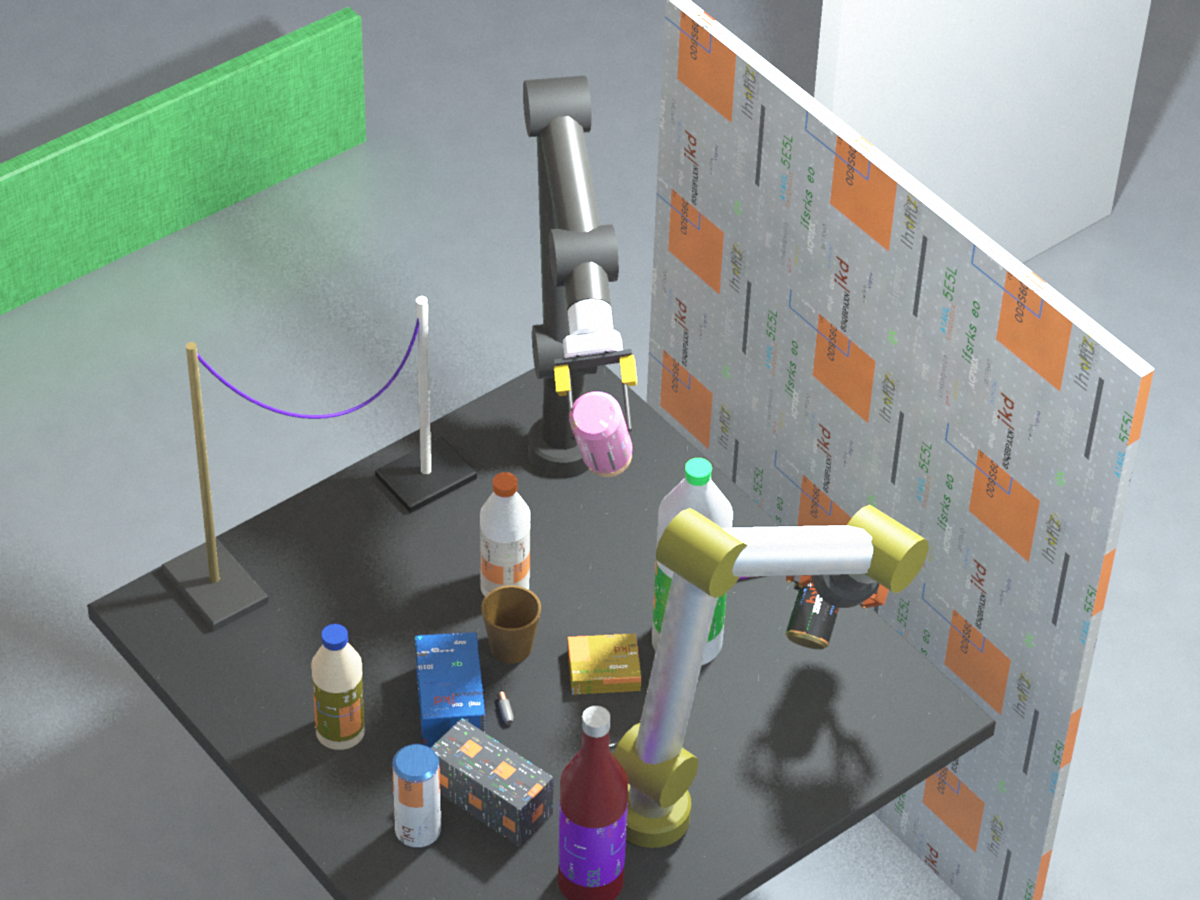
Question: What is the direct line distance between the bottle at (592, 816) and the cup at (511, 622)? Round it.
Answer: 0.5 m

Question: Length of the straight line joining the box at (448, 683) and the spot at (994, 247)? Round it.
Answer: 0.8 m

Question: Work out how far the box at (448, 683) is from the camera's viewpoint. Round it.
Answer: 3.8 m

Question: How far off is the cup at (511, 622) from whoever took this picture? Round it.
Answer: 3.9 m

